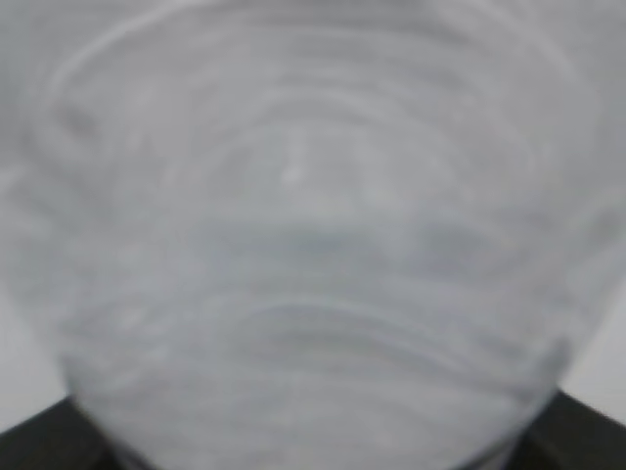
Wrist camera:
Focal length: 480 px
- the spot at <26, 393> depth value (meters): 0.216
- camera-to-spot at <19, 391> distance (meters): 0.217
